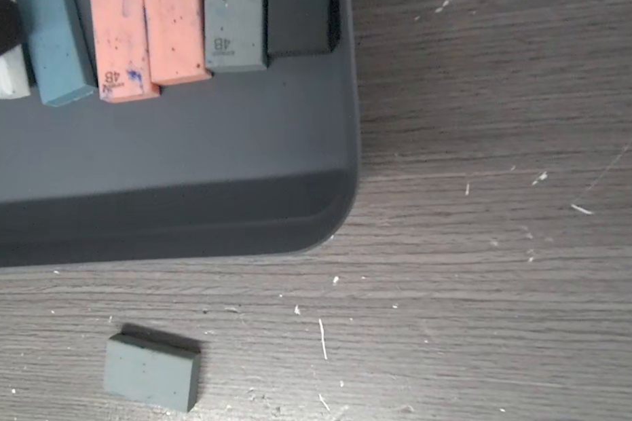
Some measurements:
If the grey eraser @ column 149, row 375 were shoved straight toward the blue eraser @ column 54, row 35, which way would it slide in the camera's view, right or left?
Left.
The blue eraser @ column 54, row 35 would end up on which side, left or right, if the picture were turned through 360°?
Left.
